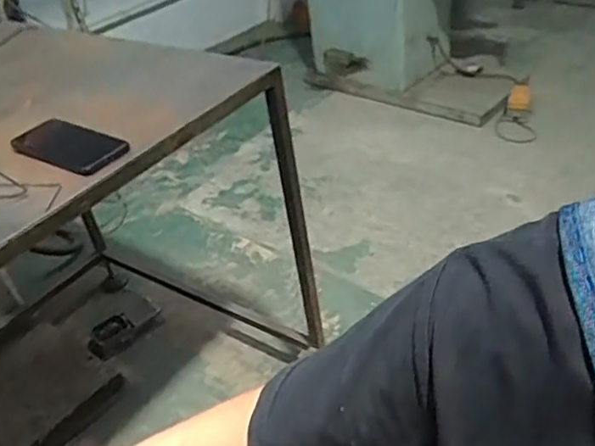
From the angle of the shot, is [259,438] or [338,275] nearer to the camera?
[259,438]

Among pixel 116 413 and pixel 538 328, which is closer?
pixel 538 328

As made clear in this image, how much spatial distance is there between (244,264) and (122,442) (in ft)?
1.97

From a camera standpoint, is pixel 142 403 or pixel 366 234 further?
pixel 366 234

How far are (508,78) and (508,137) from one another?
9.78 inches

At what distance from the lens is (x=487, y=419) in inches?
8.54

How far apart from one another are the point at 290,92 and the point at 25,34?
1597mm

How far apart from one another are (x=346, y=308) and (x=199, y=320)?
397 mm

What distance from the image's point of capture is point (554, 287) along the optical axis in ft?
0.68

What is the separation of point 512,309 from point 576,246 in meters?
0.03

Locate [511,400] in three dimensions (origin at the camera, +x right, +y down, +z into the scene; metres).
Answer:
(0.075, 0.062, 0.211)

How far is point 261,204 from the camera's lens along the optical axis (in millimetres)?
2061

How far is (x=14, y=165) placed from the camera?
0.82m

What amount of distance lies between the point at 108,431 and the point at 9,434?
0.21 m

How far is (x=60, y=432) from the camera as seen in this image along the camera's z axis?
4.636 feet

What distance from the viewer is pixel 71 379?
4.854 ft

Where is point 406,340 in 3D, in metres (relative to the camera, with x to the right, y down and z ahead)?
(0.045, 0.048, 0.250)

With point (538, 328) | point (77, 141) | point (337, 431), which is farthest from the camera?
point (77, 141)

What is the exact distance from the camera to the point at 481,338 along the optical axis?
219mm

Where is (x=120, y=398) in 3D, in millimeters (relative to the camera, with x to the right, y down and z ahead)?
(-431, 426, 1503)

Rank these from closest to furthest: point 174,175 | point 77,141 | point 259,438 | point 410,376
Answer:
point 410,376
point 259,438
point 77,141
point 174,175

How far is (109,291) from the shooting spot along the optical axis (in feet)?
5.86

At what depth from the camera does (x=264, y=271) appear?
5.873 ft
